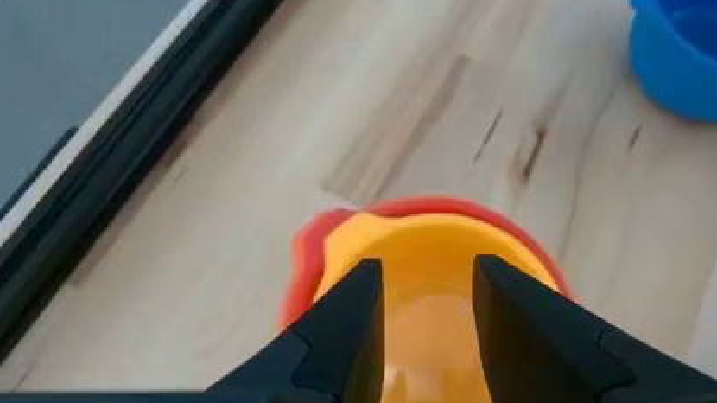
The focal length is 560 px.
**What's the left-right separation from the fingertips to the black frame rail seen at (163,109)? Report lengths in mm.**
104 to the left

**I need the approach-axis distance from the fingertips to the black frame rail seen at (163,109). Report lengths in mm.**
144

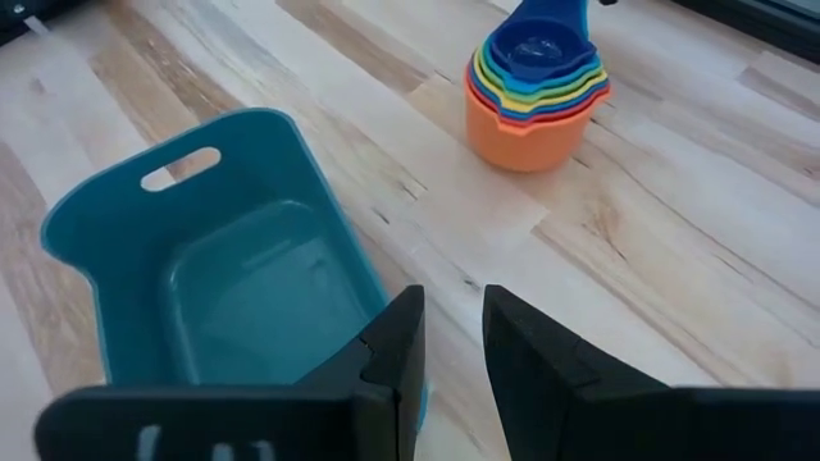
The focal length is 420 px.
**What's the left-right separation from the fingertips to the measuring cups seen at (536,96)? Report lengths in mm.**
58 to the right

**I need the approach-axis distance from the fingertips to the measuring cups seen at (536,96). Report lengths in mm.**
150

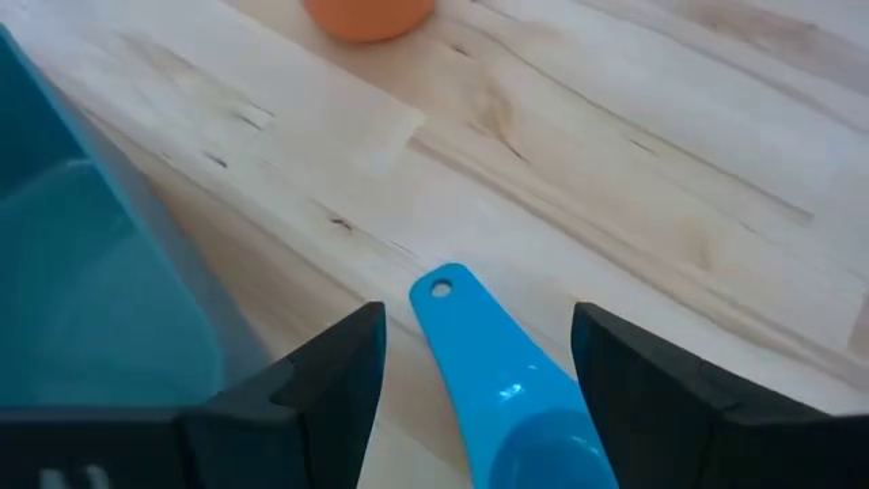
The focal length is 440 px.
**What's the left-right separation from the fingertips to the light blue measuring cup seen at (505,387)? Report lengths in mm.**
15 to the right

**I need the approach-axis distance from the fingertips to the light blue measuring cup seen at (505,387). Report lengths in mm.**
41

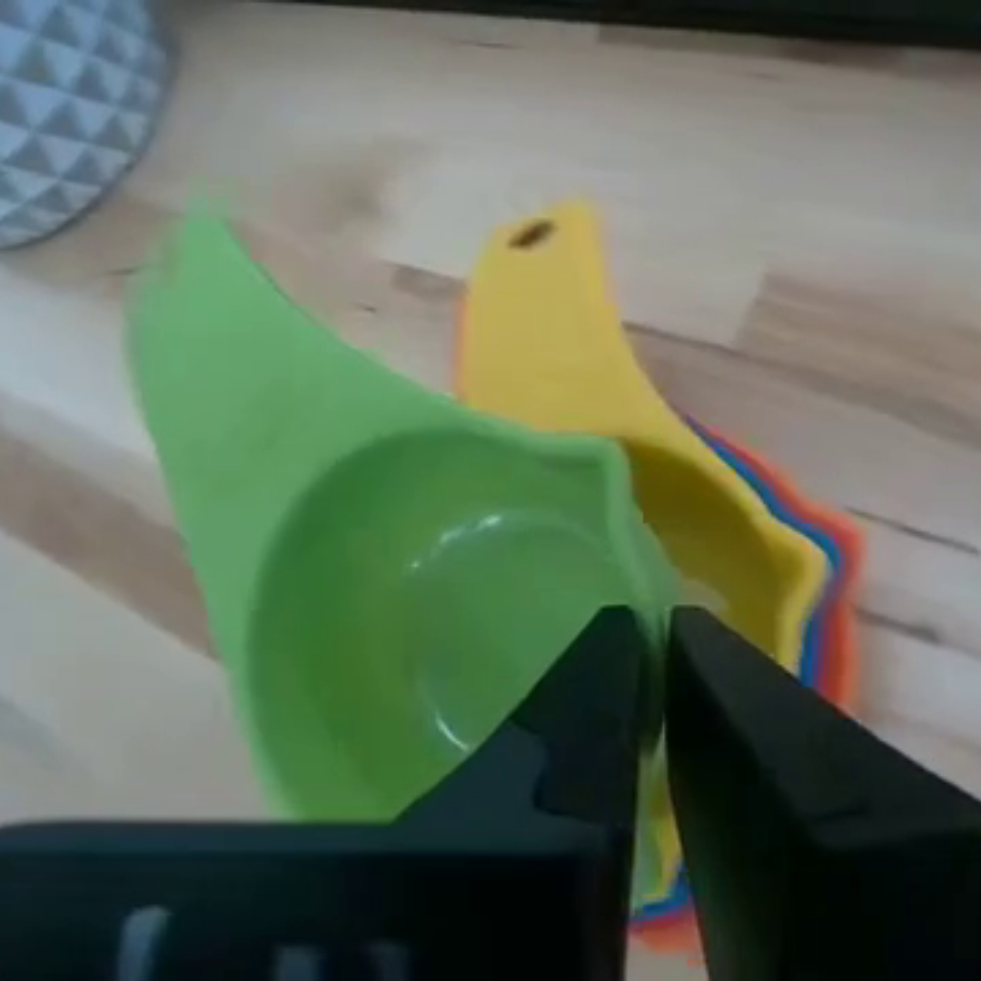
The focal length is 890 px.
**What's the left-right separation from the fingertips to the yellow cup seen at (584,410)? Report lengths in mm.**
7 to the left

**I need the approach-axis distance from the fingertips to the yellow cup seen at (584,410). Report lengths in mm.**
60

